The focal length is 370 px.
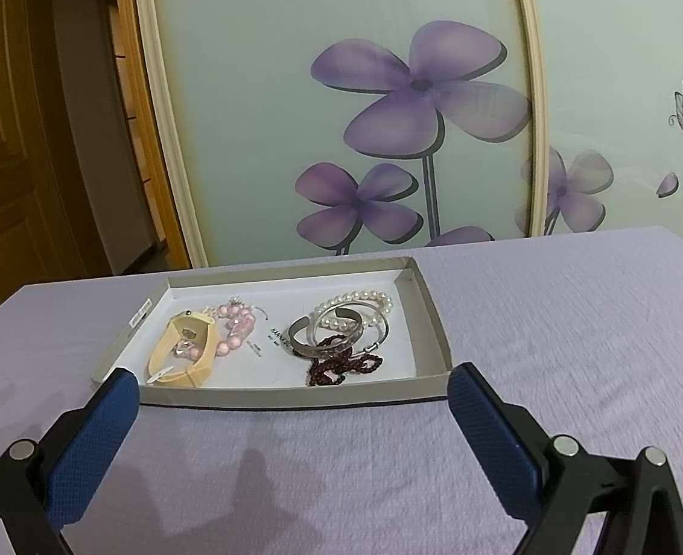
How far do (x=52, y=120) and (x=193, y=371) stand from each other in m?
1.827

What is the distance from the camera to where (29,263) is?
46.07 inches

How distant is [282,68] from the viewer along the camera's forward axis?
2.157 ft

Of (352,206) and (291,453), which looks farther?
(352,206)

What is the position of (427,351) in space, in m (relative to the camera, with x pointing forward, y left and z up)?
(0.304, -0.073, -0.062)

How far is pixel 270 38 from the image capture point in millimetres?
625

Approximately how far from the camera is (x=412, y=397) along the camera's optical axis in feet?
0.833

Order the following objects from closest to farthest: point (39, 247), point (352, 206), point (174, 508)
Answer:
point (174, 508), point (352, 206), point (39, 247)

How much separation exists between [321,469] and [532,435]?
6.91 inches

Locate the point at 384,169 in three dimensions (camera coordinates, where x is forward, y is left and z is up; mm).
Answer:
(765, -95, 228)

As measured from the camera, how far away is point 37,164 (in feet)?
3.944

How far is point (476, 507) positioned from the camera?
0.583ft

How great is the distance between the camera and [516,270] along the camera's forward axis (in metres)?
0.410

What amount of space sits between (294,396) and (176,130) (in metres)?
0.688

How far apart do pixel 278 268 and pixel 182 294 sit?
12.5 centimetres

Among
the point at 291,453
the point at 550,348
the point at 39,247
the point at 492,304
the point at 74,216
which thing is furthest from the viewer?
the point at 74,216

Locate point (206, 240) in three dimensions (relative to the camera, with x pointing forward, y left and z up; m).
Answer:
(0.836, 0.317, 0.087)

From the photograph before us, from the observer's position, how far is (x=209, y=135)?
2.354 ft

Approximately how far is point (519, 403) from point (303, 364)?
0.179 meters

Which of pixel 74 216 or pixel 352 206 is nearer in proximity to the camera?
pixel 352 206

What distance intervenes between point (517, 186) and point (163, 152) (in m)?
0.808

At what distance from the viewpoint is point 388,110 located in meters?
0.705

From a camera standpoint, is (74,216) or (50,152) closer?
(50,152)
